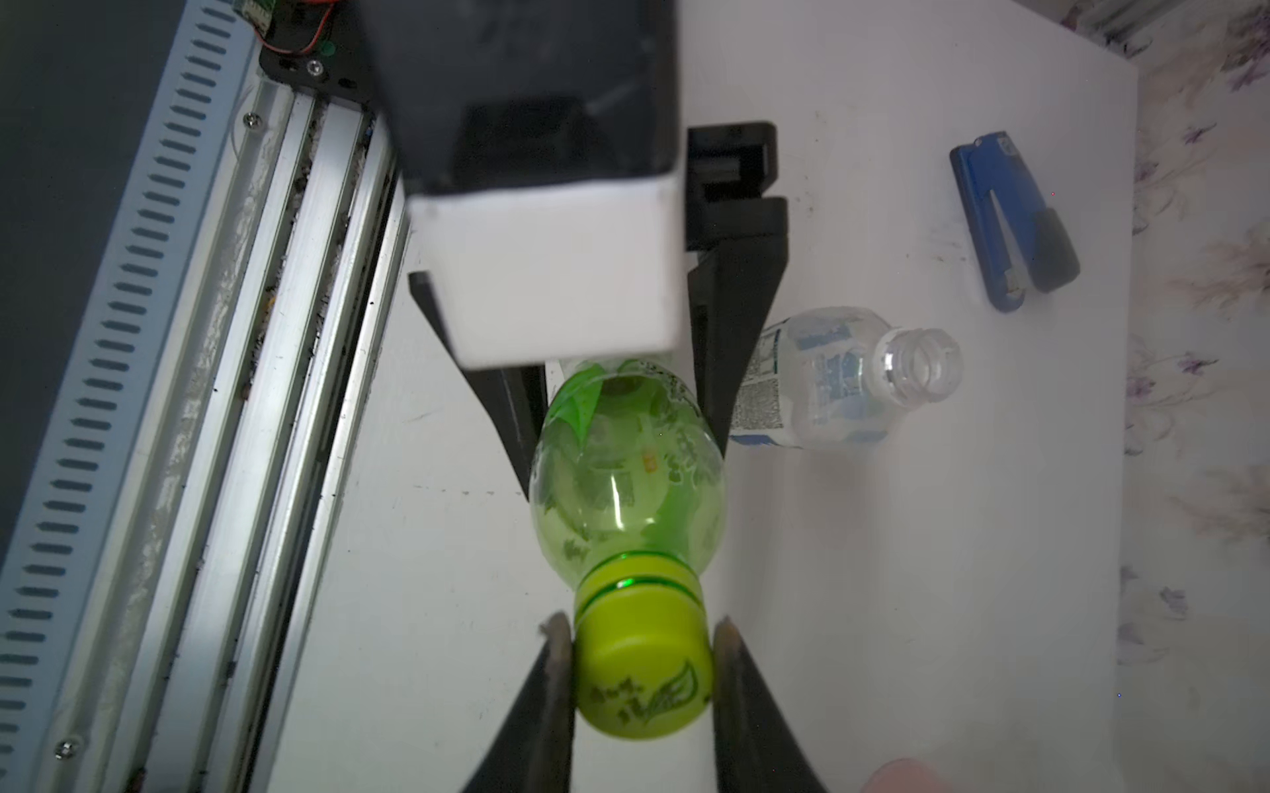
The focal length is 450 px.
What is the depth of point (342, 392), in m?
0.296
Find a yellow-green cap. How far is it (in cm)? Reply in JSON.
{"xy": [641, 640], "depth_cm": 7.8}
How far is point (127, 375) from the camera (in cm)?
26.4
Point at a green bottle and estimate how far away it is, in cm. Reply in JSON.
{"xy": [628, 502], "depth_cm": 10.2}
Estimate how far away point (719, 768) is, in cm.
7.5
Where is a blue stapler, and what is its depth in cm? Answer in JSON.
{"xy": [989, 169], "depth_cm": 40.8}
